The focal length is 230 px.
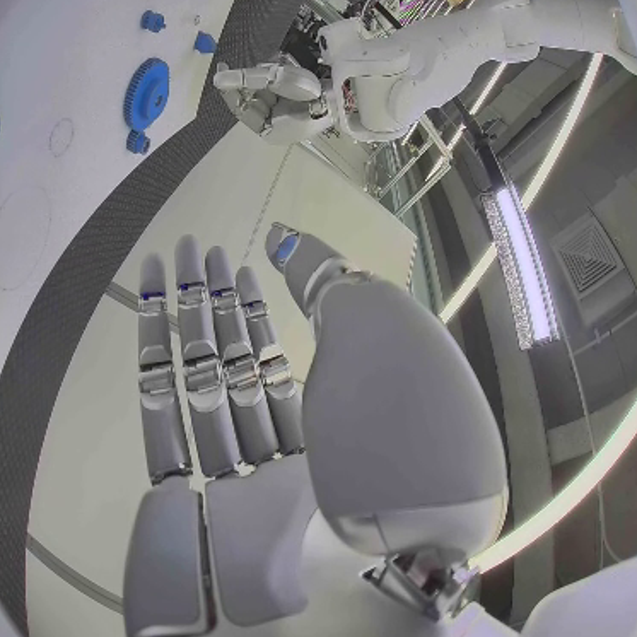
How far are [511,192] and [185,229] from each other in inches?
53.64

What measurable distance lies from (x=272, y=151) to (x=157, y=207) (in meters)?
1.019

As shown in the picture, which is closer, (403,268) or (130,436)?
(130,436)

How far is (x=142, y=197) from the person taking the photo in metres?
0.260

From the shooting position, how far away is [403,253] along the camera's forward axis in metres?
1.490

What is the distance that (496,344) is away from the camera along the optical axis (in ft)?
6.610

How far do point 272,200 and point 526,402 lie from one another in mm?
2572

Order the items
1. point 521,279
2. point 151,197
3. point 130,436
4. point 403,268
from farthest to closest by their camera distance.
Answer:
1. point 403,268
2. point 130,436
3. point 521,279
4. point 151,197

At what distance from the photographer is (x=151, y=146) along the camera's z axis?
0.704 ft

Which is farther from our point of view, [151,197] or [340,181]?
[340,181]

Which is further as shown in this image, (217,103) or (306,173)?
(306,173)

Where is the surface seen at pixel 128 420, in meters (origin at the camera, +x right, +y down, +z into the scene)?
(-1.028, 0.445, 0.965)

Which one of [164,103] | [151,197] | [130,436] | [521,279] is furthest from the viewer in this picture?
[130,436]

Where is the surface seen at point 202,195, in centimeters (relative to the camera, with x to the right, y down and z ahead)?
(-61.4, -51.7, 106.8)

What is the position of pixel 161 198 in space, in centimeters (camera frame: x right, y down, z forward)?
(-27.5, -16.7, 33.0)

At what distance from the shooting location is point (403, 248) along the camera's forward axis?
4.875 ft

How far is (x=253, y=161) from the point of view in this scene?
1.135 metres

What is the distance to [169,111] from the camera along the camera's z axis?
21.4cm

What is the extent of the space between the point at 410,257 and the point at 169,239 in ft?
4.835

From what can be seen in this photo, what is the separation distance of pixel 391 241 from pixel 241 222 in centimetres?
94.2

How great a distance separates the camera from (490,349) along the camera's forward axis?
2031 mm

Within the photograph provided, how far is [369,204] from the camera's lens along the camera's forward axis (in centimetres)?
136.7

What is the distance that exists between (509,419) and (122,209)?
9.174 ft
